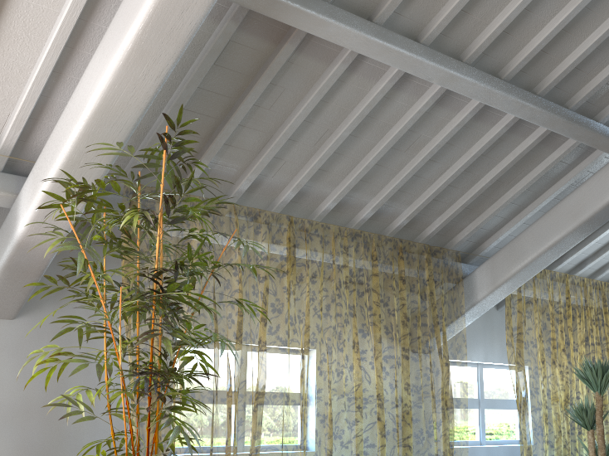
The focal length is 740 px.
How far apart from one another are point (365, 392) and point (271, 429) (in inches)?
61.9

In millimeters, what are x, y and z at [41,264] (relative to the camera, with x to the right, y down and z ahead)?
(-1740, 244, 4864)

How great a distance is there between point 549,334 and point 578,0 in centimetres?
1004

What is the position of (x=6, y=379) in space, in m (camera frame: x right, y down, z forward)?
(-2.11, 1.07, 5.20)

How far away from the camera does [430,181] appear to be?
6.30 metres

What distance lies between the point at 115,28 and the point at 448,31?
7.48 feet

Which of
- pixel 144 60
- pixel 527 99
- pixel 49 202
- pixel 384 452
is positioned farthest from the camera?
pixel 384 452

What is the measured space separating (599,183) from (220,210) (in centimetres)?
569

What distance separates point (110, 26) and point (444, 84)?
225 centimetres

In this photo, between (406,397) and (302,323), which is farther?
(406,397)

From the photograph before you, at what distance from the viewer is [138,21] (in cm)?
356

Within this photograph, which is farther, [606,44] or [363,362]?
[363,362]

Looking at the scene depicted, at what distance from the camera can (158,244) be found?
3.75 m

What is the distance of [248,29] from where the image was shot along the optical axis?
4483mm

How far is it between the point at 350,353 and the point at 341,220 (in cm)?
484

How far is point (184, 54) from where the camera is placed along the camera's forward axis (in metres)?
4.51

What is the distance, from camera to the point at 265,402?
33.6ft

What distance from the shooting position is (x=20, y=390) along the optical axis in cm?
525

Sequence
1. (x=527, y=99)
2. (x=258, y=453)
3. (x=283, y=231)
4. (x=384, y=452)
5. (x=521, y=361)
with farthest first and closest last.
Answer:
(x=521, y=361) > (x=384, y=452) > (x=258, y=453) > (x=283, y=231) > (x=527, y=99)

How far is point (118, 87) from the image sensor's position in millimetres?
3832

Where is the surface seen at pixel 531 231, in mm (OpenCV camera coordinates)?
(2091, 35, 6775)

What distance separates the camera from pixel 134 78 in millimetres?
3812

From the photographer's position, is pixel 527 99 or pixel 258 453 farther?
pixel 258 453
